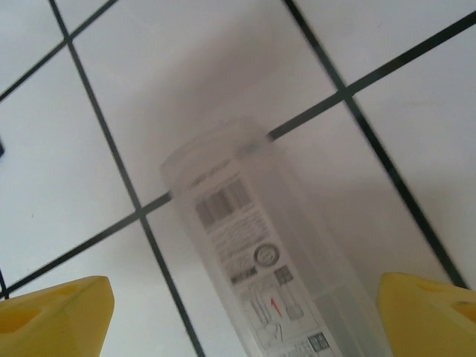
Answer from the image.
The translucent plastic box seen at (294, 299) stays where it is. Does the barcode seen at (222, 204) need to be moved left or right to reach it? Return JSON.
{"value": "right"}
To increase the distance from the translucent plastic box seen at (294, 299), which vertical direction in the image should the gripper take? Return JSON.
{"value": "up"}
Relative to the photo, should the barcode seen at (222, 204) be pushed down or up so it arrives at the translucent plastic box seen at (294, 299)? Return JSON.
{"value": "down"}
